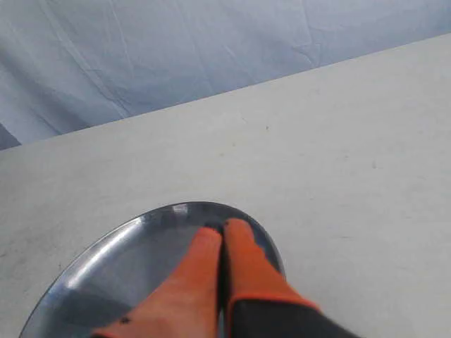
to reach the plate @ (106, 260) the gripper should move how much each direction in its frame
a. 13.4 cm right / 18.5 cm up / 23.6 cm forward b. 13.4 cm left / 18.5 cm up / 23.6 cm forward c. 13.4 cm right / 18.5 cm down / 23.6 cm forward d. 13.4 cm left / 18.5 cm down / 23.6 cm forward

d. 13.4 cm left / 18.5 cm down / 23.6 cm forward

